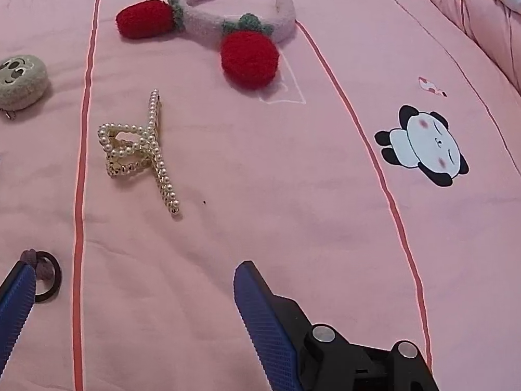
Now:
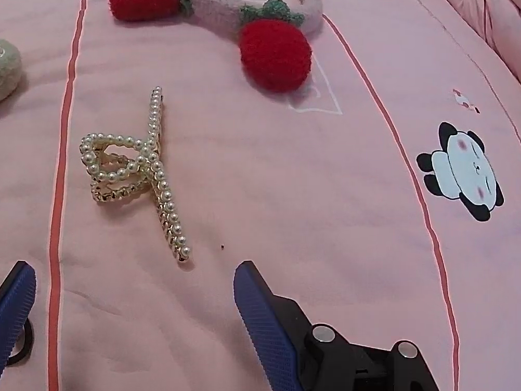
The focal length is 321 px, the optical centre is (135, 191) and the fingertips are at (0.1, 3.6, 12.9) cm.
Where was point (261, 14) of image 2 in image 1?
[237, 27]
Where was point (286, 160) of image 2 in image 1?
[256, 140]
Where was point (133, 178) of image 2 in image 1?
[137, 156]
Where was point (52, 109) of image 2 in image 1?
[74, 109]
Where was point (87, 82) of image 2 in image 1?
[100, 88]
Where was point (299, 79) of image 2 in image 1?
[267, 78]
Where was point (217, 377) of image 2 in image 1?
[203, 299]
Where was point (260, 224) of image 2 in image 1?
[234, 187]
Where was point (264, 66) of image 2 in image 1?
[238, 69]
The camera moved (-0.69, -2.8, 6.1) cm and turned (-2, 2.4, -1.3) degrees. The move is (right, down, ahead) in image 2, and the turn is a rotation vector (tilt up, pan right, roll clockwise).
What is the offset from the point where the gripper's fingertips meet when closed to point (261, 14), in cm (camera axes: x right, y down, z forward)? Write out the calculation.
Match in image 1: (237, 27)
Lens distortion: too large to triangulate
Estimated depth ≈ 20.9 cm
Right of the camera ≈ 9.9 cm
Down from the camera ≈ -13.8 cm
Offset = (right, down, depth) - fingertips = (9.9, -13.8, 20.9) - (0.1, 3.6, 12.9) = (9.8, -17.4, 8.0) cm
Would the fingertips close on that exact spot? no
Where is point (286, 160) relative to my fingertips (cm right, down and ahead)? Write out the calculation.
Match in image 1: (256, 140)
Lens distortion: too large to triangulate
Estimated depth ≈ 18.4 cm
Right of the camera ≈ 9.4 cm
Down from the camera ≈ -2.0 cm
Offset = (right, down, depth) - fingertips = (9.4, -2.0, 18.4) - (0.1, 3.6, 12.9) = (9.3, -5.6, 5.5) cm
Would the fingertips close on that exact spot? no
